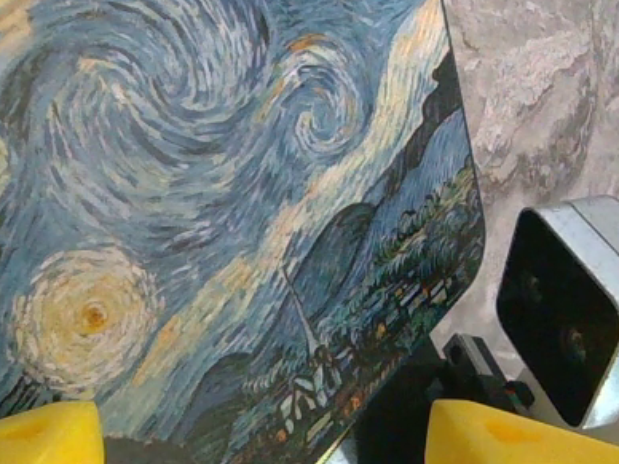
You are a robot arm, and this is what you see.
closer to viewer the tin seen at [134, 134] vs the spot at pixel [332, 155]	The tin seen at [134, 134]
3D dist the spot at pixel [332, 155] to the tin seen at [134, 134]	44 millimetres
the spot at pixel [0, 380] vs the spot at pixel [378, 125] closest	The spot at pixel [0, 380]
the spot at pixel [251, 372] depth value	115 millimetres
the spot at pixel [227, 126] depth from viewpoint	104 millimetres
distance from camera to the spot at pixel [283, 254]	118 millimetres
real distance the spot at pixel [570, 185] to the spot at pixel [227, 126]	368 millimetres
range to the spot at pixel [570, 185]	424 millimetres
